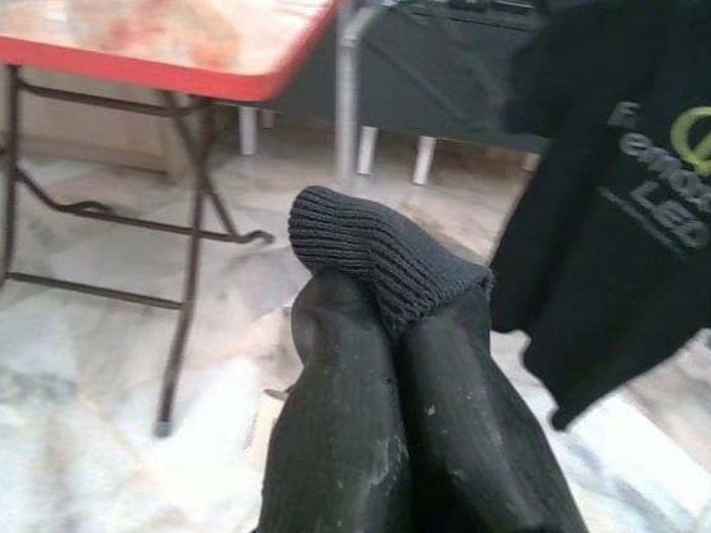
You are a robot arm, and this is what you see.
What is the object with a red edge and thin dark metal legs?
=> a folding table
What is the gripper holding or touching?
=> a dark ribbed knit fabric item
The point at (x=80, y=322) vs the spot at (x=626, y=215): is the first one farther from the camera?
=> Yes
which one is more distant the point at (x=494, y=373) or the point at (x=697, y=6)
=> The point at (x=697, y=6)
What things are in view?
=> a table, black printed garment, ribbed knit fabric, gripper fingers, metal pole, marble-look floor
